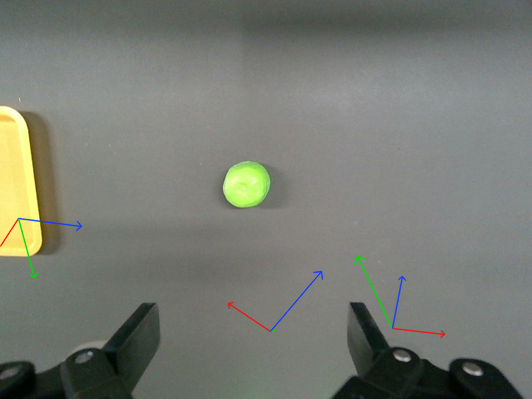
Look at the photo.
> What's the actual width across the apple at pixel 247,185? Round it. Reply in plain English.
Width-wise, the apple at pixel 247,185 comes in at 0.07 m.
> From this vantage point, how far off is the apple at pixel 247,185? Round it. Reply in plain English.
Measured from the camera, the apple at pixel 247,185 is 0.49 m away.
